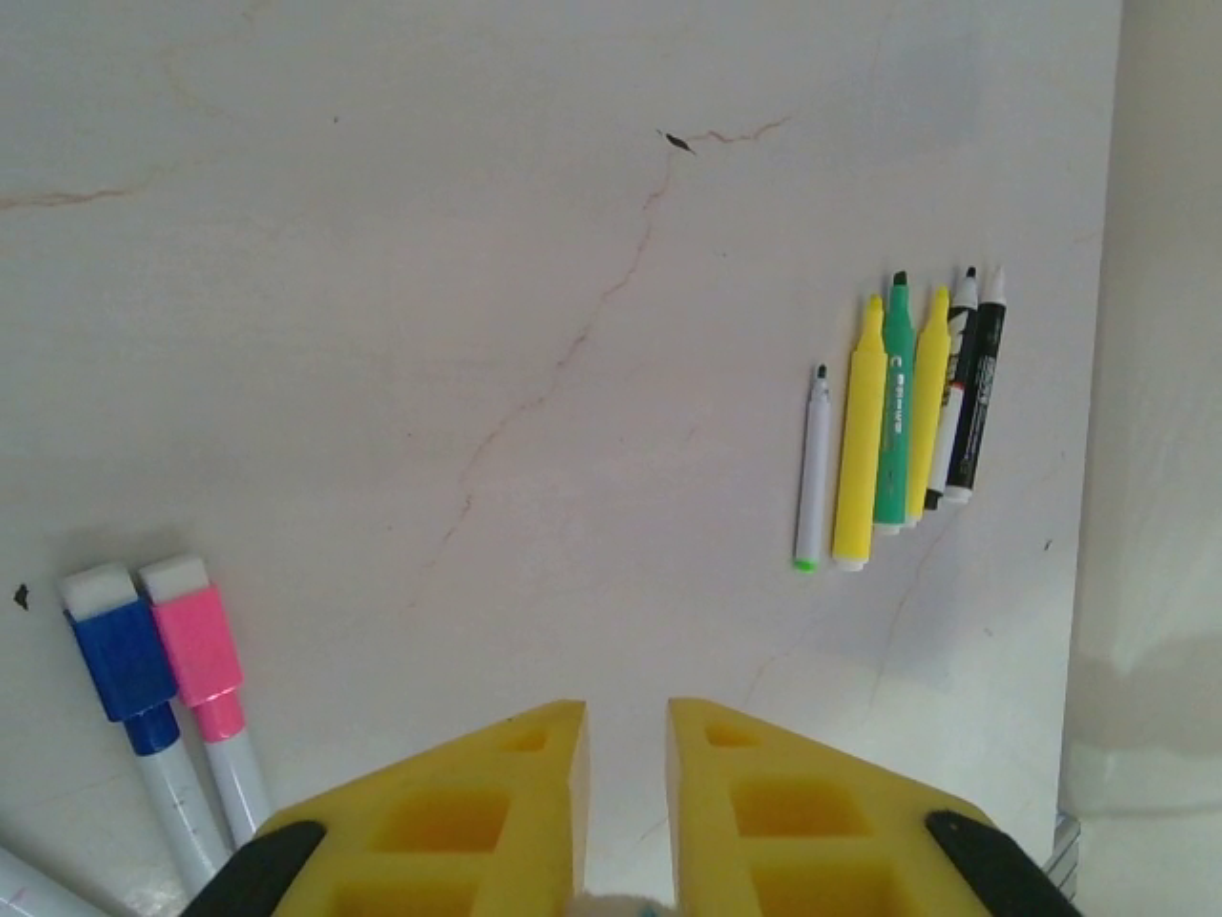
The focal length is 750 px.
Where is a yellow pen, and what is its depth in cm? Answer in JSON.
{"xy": [867, 371], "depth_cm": 33.4}
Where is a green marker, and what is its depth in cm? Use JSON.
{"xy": [898, 325], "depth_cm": 34.7}
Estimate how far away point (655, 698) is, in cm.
27.1
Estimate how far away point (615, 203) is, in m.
0.24
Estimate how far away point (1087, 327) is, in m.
0.56
